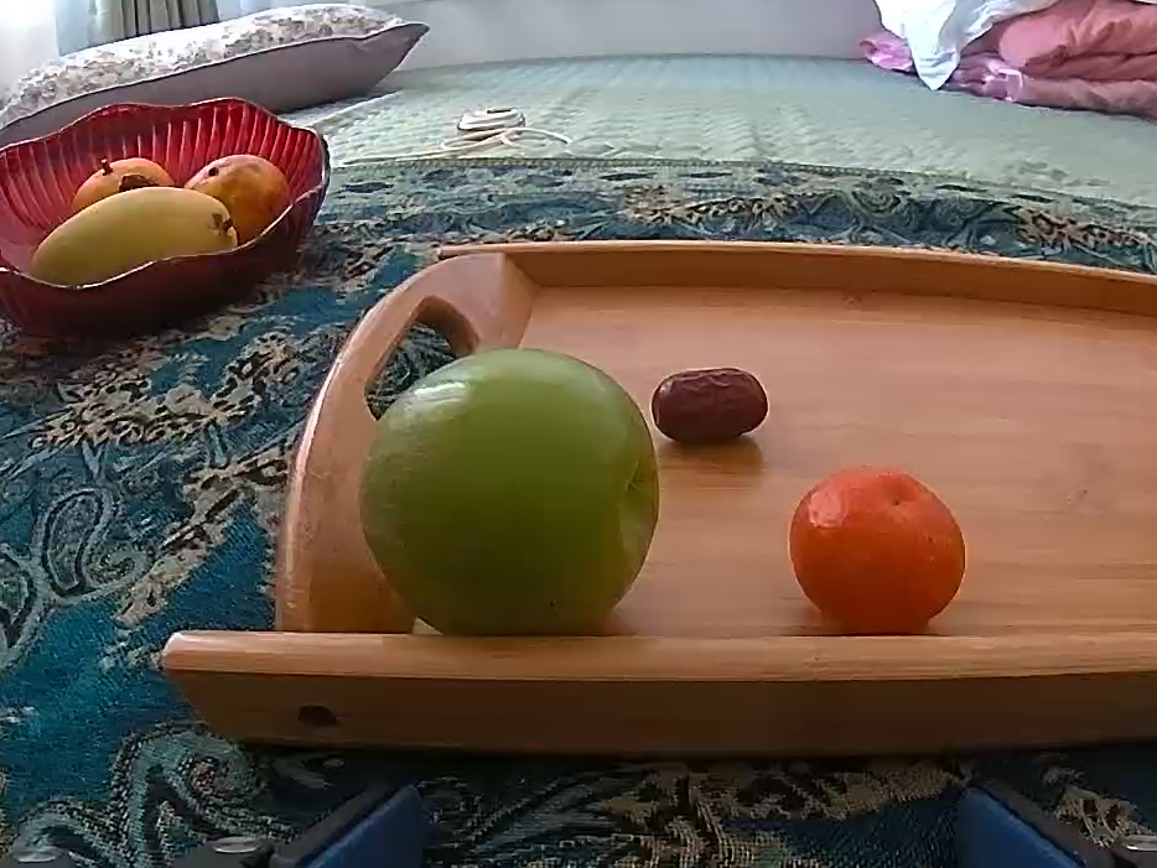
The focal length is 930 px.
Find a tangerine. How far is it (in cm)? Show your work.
Location: (877, 549)
Opposite edges: (789, 551), (966, 551)
Apparent size = 966 - 789 = 177 px
Physical size ≈ 3.6 cm
Depth = focal length * physical size / apparent size = 930 * 3.6 / 177 = 18.9 cm
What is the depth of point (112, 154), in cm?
43.5
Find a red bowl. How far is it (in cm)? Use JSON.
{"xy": [134, 286], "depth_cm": 34.2}
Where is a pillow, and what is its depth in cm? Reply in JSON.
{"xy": [208, 69], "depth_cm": 100.1}
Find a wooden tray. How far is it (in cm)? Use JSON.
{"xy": [951, 682], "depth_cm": 15.9}
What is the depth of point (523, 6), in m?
1.423
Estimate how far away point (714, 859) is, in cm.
15.4
